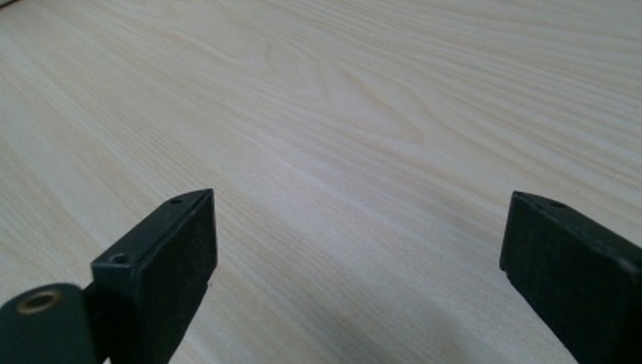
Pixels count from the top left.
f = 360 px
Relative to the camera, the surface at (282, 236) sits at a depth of 0.151 meters.
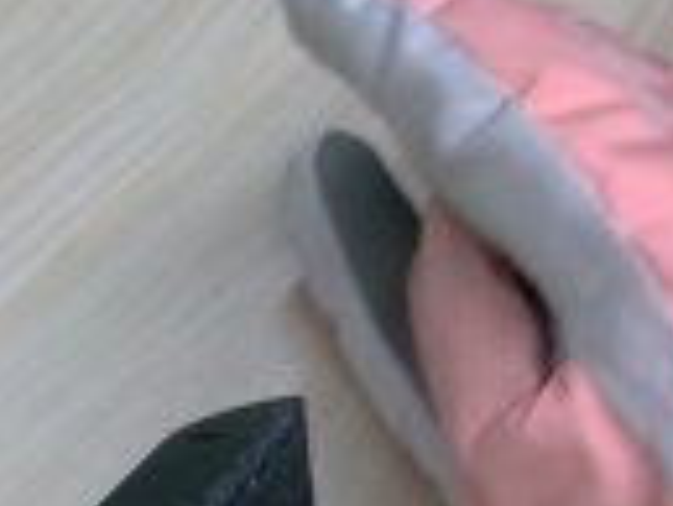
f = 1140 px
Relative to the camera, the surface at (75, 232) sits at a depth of 0.259 meters.
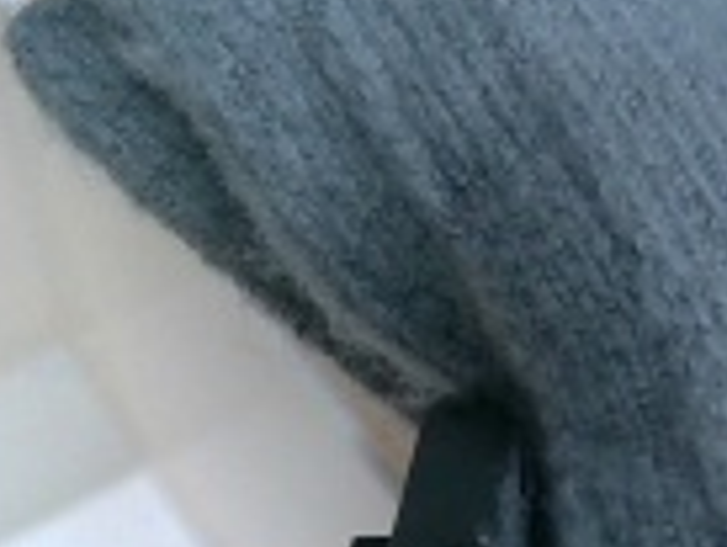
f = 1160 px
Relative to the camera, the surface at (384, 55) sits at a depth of 0.098 meters.
